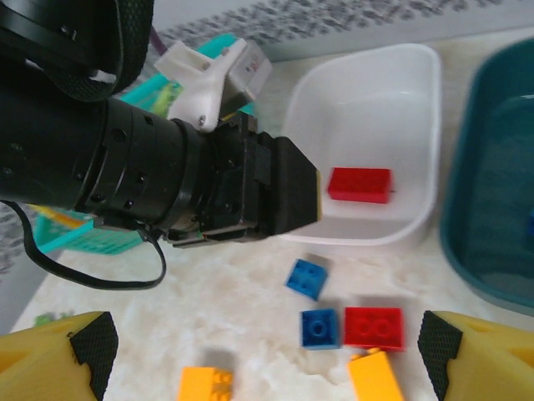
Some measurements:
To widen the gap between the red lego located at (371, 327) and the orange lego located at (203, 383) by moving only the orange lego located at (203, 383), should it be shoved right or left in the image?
Left.
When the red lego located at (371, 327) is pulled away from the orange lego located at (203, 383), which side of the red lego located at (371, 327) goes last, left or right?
Left.
